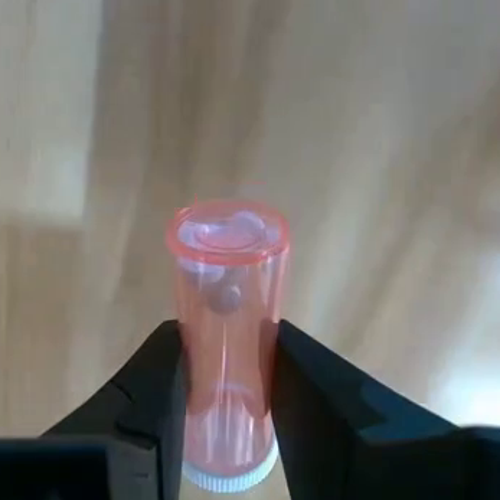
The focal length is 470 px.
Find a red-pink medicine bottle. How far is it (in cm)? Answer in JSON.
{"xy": [228, 288], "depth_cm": 9.6}
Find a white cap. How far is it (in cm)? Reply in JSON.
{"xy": [226, 484], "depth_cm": 11.1}
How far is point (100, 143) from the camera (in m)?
0.150
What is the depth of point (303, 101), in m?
0.151
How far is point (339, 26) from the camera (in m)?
0.142
